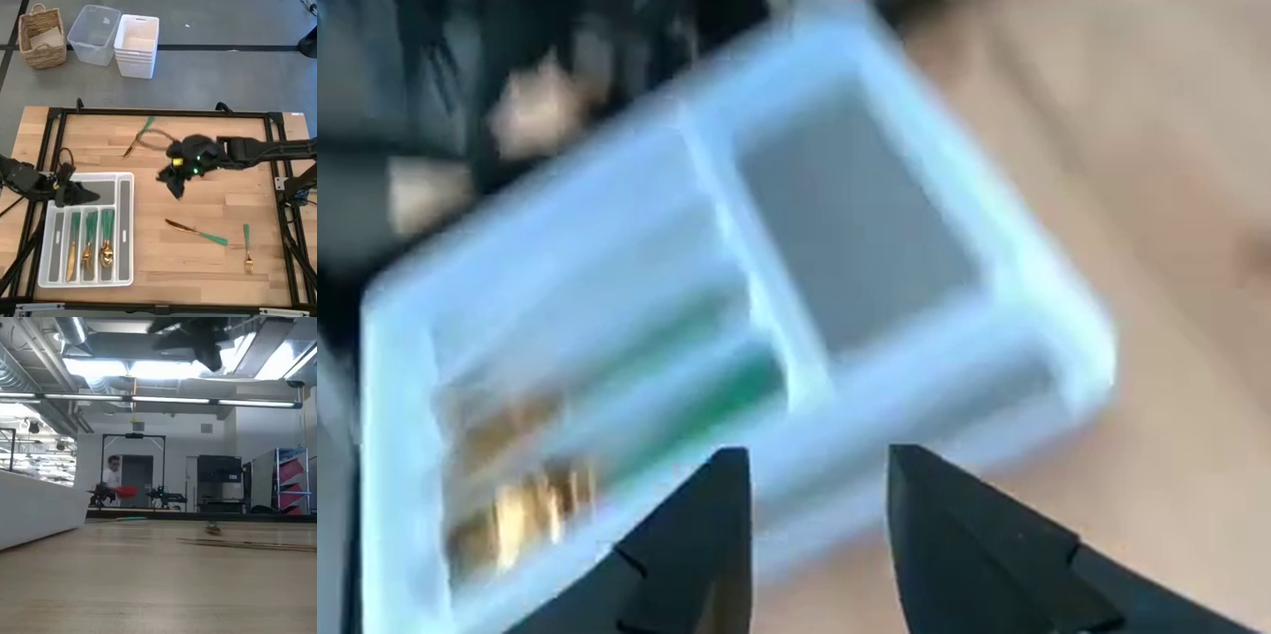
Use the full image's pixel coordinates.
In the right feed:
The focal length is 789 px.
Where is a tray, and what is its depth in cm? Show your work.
Location: (700, 337)
Edges: (363, 597), (994, 171)
Size in the image = sqrt((994 - 363)^2 + (597 - 171)^2) = 761 px
True size ≈ 39.6 cm
Depth = focal length * true size / size in the image = 789 * 39.6 / 761 = 41.1 cm
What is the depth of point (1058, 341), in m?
0.336
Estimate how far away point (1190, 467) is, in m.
0.321
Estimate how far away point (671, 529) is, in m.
0.079
